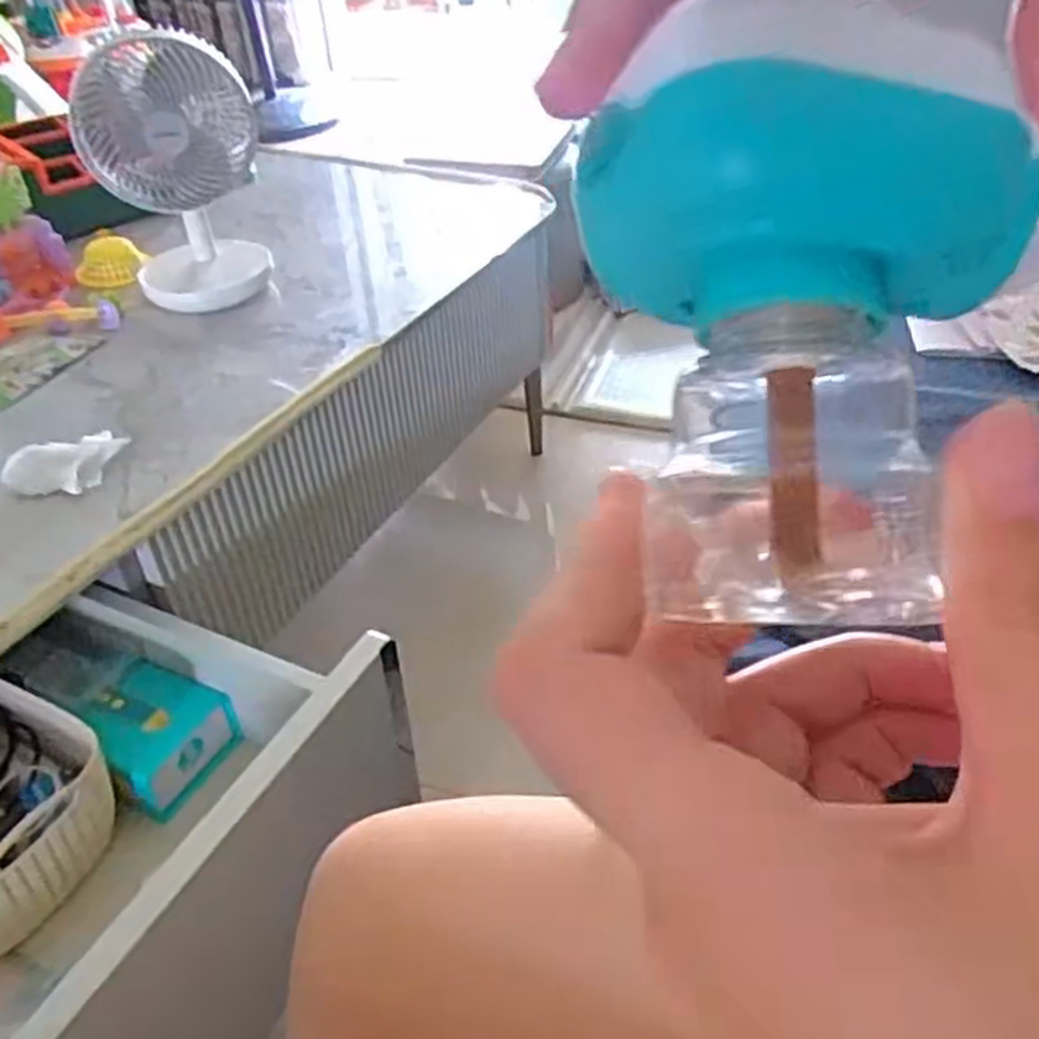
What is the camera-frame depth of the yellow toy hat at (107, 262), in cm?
104.1
